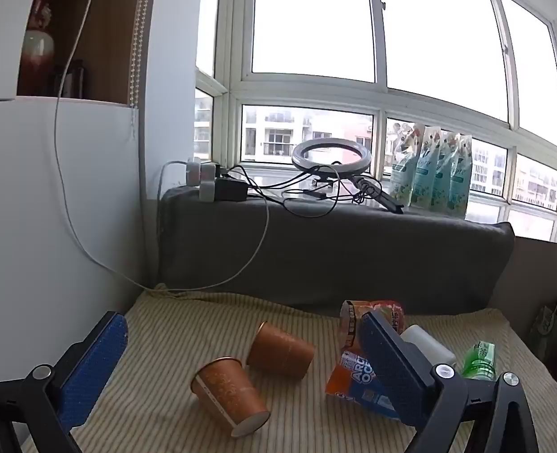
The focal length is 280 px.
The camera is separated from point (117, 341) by 87 mm.
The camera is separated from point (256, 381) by 341 mm.
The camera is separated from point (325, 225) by 517 mm.
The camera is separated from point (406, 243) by 519 mm.
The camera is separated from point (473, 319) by 469 mm.
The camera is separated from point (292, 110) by 1219 mm.
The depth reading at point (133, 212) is 516 mm.
